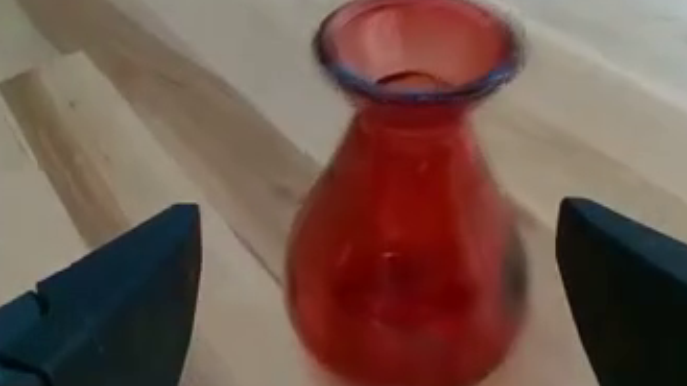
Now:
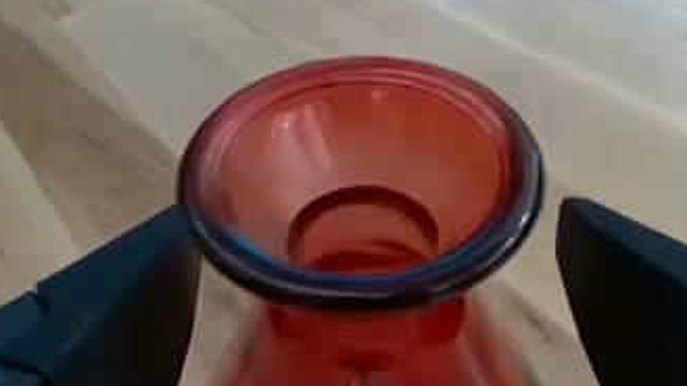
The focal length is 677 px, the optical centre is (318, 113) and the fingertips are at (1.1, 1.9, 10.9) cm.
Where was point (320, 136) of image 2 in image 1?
[391, 40]
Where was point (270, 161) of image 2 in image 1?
[362, 51]
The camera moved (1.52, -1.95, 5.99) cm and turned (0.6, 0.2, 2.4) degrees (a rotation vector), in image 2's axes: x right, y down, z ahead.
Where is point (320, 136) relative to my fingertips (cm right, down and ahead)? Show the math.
Same point in image 1: (391, 40)
Lens distortion: small
Corrected for the turn = (391, 40) rotated by (-0.6, -0.2, -2.4) degrees = (386, 44)
Parallax in y = 44 - 136 = -92 px
Pixels from centre = 44 - 113 = -69 px
Depth = (focal length × move down - pixels from centre × move ahead) / parallax = (677 × (-1.95) - (-69) × 5.99) / (-92) = (-1320.15 - (-413.31)) / (-92) = -906.84 / (-92) = 9.9 cm
Right of the camera = (x - centre x) × depth / focal length = (320 - 318) × 9.9 / 677 = 0.0 cm
Down from the camera = (y - centre y) × depth / focal length = (136 - 113) × 9.9 / 677 = 0.3 cm
Offset = (right, down, depth) - fingertips = (0.0, 0.3, 9.9) - (1.1, 1.9, 10.9) = (-1.1, -1.6, -1.0) cm
Between the fingers? maybe
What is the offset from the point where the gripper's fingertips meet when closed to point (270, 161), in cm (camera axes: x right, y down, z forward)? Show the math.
Same point in image 1: (362, 51)
Lens distortion: small
Corrected for the turn = (362, 51) rotated by (-0.6, -0.2, -2.4) degrees = (357, 56)
Parallax in y = 56 - 161 = -105 px
Pixels from centre = 56 - 113 = -57 px
Depth = (focal length × move down - pixels from centre × move ahead) / parallax = (677 × (-1.95) - (-57) × 5.99) / (-105) = (-1320.15 - (-341.43)) / (-105) = -978.72 / (-105) = 9.3 cm
Right of the camera = (x - centre x) × depth / focal length = (270 - 318) × 9.3 / 677 = -0.7 cm
Down from the camera = (y - centre y) × depth / focal length = (161 - 113) × 9.3 / 677 = 0.7 cm
Offset = (right, down, depth) - fingertips = (-0.7, 0.7, 9.3) - (1.1, 1.9, 10.9) = (-1.8, -1.2, -1.6) cm
Between the fingers? maybe
